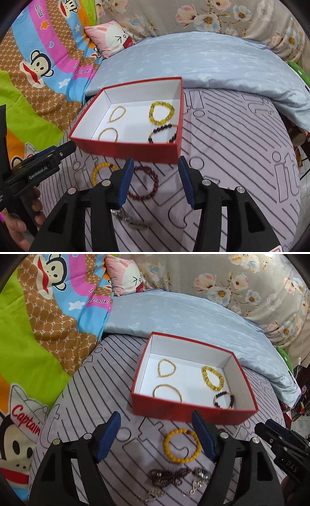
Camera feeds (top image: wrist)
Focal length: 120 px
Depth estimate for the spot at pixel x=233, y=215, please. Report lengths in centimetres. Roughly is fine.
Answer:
It's about 5 centimeters away.
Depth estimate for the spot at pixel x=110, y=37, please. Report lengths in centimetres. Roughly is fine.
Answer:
It's about 66 centimeters away.
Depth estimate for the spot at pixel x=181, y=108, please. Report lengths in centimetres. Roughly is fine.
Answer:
It's about 19 centimeters away.
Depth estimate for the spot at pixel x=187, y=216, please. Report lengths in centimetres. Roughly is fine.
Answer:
It's about 14 centimeters away.
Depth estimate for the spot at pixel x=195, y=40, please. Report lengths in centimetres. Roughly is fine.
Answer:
It's about 62 centimeters away.
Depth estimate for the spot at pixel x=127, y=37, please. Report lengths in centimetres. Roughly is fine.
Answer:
It's about 77 centimeters away.
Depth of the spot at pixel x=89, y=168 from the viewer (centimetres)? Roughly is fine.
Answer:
23 centimeters.
